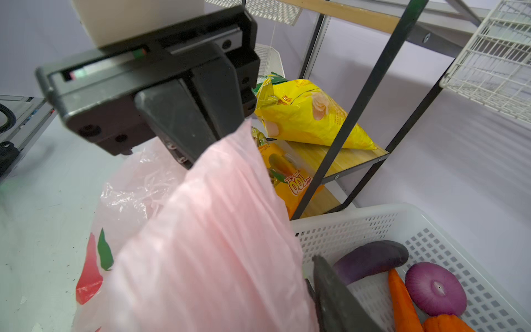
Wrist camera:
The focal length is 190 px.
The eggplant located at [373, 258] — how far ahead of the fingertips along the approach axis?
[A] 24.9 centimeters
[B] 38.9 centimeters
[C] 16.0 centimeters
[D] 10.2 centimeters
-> C
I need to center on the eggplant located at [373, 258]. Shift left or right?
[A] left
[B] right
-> B
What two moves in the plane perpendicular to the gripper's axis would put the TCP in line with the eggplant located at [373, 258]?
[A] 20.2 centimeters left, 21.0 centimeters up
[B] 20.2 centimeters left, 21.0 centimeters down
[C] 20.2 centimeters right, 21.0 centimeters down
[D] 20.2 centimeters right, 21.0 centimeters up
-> C
